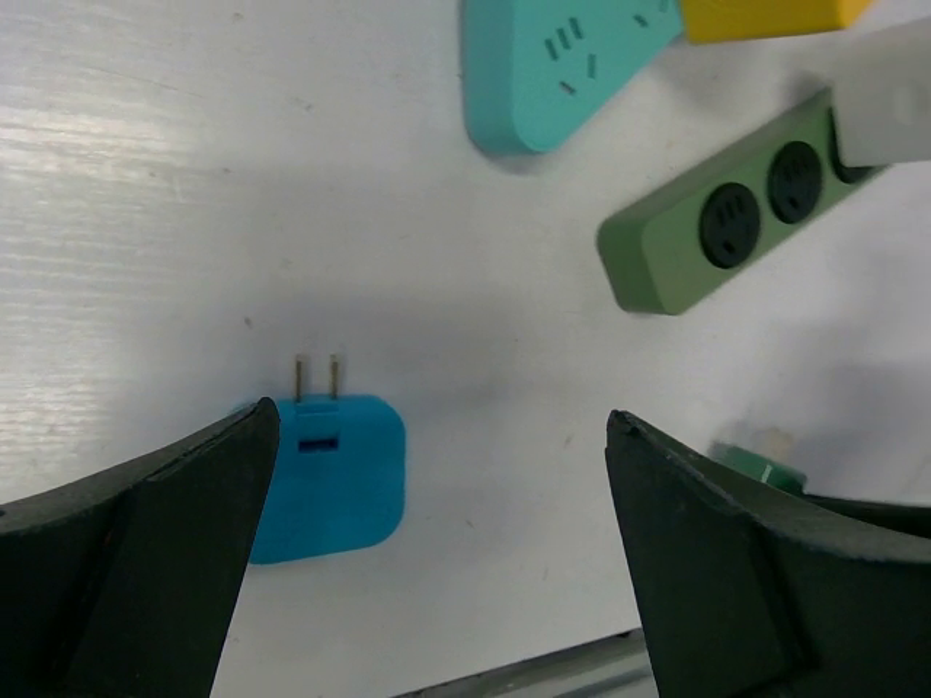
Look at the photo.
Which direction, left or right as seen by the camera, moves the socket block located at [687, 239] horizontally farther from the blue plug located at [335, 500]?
right
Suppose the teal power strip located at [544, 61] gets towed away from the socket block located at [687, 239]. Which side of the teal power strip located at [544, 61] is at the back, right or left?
right
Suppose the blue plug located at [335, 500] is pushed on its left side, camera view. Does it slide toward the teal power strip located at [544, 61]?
yes
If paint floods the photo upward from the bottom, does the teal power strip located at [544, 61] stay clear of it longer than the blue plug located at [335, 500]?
yes
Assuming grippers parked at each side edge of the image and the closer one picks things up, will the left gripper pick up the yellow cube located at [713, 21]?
no
